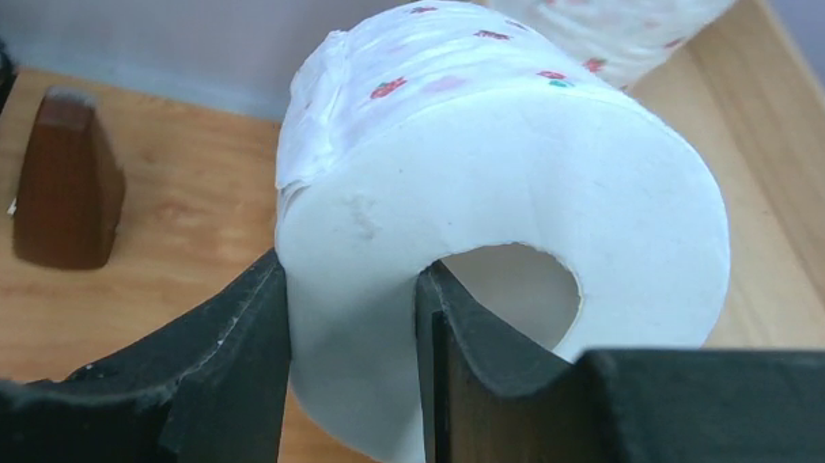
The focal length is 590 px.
1. How far is the white red-dotted paper towel roll at column 487, row 141 from my fingertips, in cm? Roughly is fine.
About 5 centimeters.
